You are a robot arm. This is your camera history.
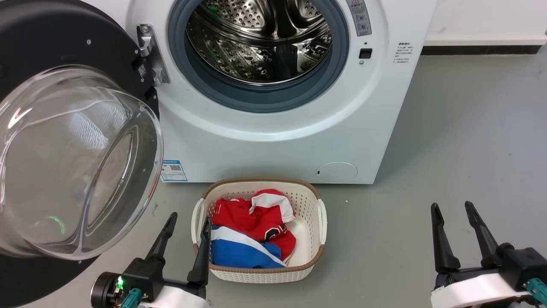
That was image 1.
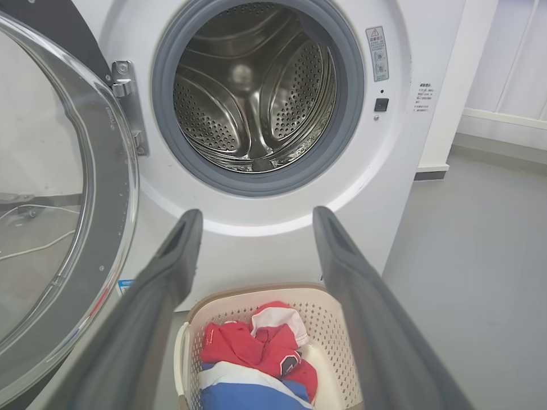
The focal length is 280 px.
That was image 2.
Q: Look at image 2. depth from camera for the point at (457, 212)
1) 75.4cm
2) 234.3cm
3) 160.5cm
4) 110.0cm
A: 4
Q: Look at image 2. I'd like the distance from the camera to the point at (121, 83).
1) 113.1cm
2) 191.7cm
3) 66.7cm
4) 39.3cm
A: 4
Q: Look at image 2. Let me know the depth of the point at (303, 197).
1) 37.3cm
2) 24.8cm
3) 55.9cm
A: 3
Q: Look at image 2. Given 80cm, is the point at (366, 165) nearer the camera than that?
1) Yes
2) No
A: 1
